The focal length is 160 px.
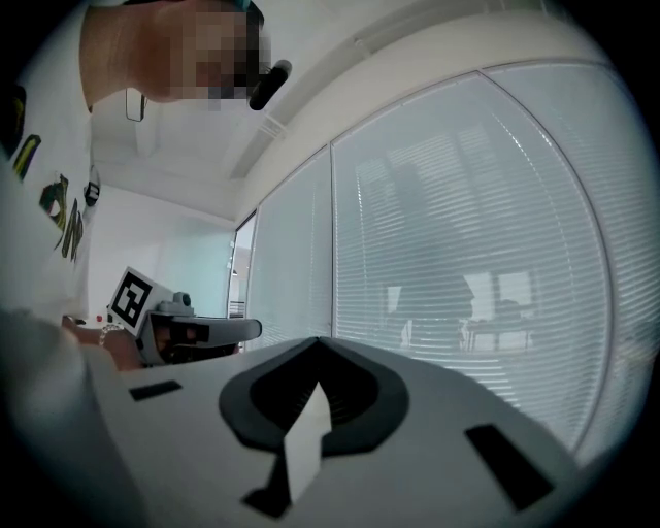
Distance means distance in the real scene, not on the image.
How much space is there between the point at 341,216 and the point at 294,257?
426mm

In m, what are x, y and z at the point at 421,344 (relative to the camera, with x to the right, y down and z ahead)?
(0.316, 0.286, 0.456)

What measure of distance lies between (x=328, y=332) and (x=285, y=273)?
0.525m

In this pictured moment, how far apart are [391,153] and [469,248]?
57.3 centimetres

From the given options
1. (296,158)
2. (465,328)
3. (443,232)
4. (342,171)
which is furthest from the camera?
(296,158)

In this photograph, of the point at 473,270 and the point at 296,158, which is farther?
the point at 296,158

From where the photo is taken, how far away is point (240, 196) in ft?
7.699

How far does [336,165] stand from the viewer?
909mm

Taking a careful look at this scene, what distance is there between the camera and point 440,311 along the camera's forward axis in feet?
1.440

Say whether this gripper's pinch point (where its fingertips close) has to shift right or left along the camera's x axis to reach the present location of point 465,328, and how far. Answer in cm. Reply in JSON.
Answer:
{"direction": "right", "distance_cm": 43.2}

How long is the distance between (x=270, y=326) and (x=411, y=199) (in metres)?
1.184

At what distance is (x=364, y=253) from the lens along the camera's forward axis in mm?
680

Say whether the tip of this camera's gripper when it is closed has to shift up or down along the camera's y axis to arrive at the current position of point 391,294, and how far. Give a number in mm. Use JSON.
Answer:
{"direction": "down", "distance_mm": 71}

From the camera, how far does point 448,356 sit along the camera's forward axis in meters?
0.389

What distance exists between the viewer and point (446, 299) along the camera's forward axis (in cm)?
43.5

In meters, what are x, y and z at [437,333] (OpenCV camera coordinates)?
(0.358, 0.237, 0.429)

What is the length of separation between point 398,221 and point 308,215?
602 millimetres

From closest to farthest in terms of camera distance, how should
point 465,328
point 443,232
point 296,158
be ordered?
point 465,328
point 443,232
point 296,158

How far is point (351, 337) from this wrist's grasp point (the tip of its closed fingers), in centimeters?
61.4

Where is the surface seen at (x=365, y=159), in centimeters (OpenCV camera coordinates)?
(19.8, -56.6, 75.7)

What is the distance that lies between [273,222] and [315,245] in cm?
64.6

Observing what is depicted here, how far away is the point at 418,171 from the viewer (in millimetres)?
556

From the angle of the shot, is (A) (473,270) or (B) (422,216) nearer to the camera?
(A) (473,270)

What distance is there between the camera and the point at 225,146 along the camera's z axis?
5.891 ft

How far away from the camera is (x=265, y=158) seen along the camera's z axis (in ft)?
6.347

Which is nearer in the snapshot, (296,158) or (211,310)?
(296,158)

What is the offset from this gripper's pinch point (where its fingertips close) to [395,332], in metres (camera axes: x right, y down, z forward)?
(0.253, 0.210, 0.420)
